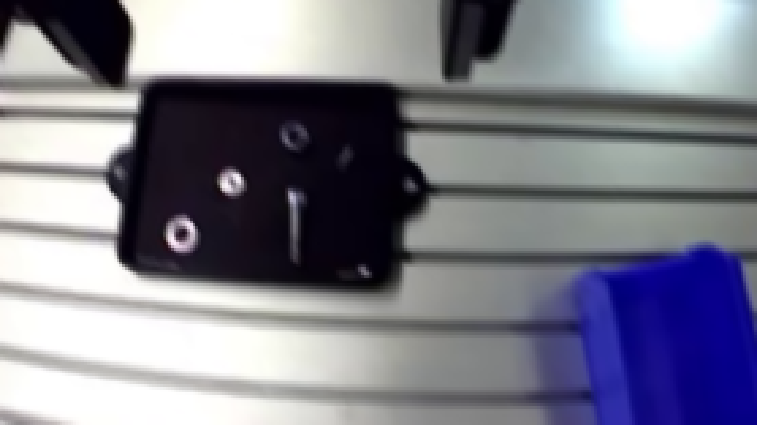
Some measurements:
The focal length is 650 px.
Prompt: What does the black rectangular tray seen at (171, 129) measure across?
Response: 6.0 inches.

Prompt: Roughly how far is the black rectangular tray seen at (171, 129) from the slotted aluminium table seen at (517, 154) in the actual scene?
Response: 10.5 inches.

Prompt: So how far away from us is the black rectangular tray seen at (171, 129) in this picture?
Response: 19.0 inches.

